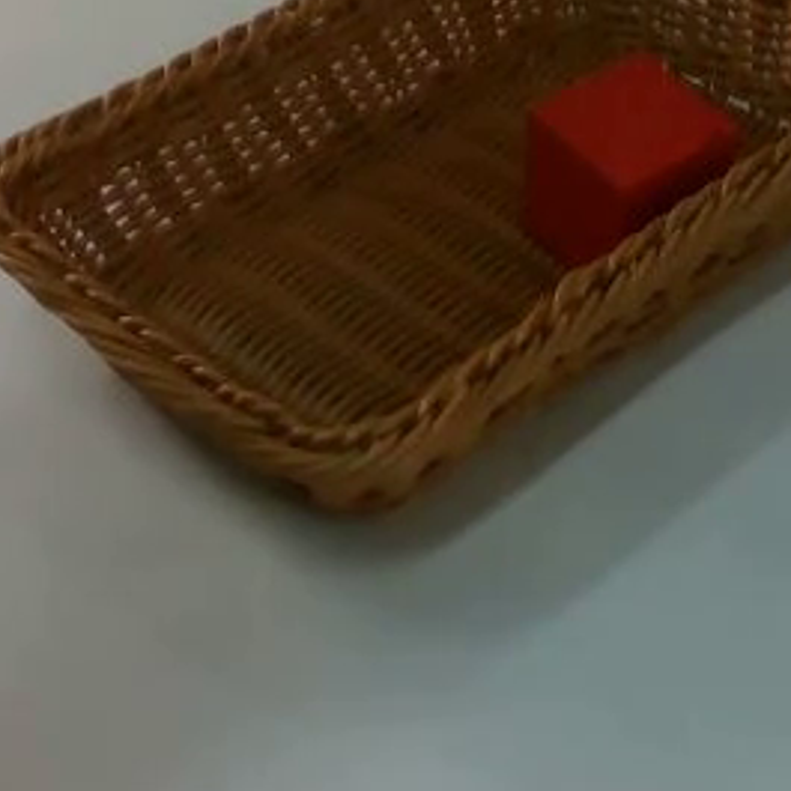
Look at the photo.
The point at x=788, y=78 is 28 mm above the table.
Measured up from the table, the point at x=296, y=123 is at 36 mm.
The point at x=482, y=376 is 55 mm above the table.
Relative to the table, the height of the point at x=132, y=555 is 0 mm.
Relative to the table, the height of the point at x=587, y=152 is 65 mm.
